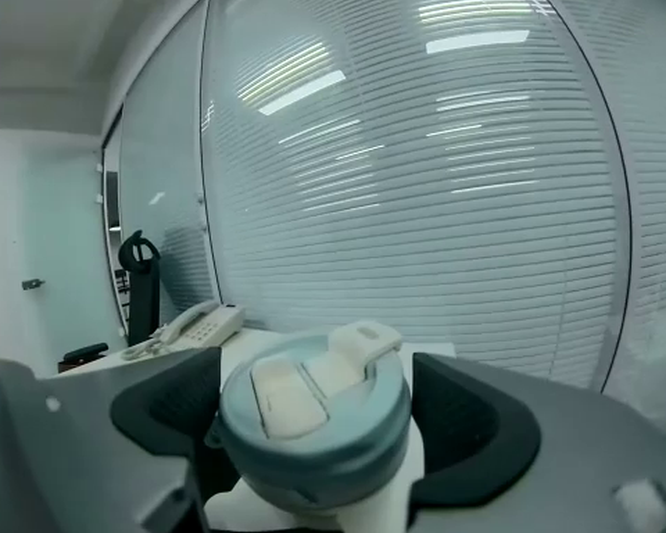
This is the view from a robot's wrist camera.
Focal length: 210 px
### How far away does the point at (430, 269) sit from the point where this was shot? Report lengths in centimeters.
Approximately 42 centimeters

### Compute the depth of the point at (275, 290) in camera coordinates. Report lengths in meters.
Approximately 0.58 meters

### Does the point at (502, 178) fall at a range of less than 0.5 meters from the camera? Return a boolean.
True

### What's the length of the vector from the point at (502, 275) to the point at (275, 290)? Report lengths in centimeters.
Approximately 55 centimeters

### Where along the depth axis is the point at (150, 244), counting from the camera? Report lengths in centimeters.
Approximately 73 centimeters

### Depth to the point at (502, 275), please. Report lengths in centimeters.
Approximately 36 centimeters

